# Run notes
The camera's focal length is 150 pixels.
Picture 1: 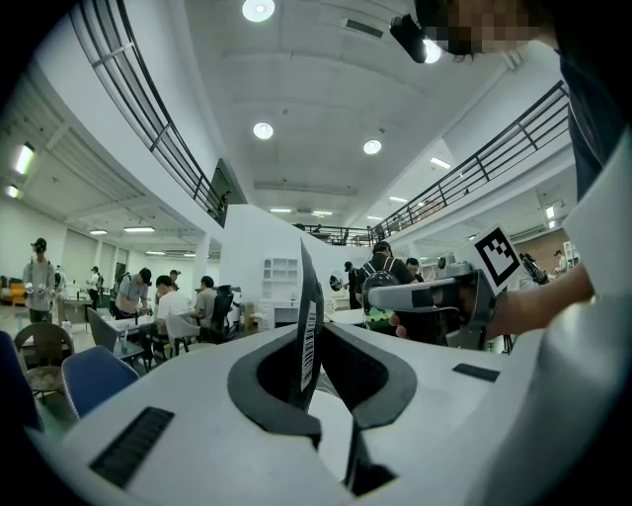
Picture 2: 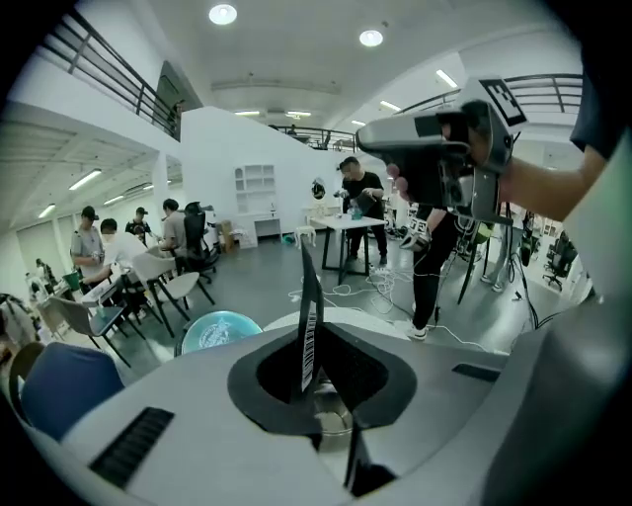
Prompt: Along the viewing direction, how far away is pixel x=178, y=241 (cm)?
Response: 170 cm

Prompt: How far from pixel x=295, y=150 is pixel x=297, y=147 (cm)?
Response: 9 cm

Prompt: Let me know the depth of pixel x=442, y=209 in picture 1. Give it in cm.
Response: 334 cm

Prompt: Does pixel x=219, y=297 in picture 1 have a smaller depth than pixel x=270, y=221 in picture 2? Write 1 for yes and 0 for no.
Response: 1

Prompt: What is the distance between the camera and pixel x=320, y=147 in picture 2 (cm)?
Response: 574 cm

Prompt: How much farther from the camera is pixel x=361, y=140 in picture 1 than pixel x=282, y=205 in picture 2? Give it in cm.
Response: 70 cm

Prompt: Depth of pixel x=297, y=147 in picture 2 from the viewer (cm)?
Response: 385 cm

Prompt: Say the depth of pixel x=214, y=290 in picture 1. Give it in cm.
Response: 232 cm

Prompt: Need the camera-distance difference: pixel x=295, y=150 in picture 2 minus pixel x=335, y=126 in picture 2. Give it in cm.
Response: -374 cm

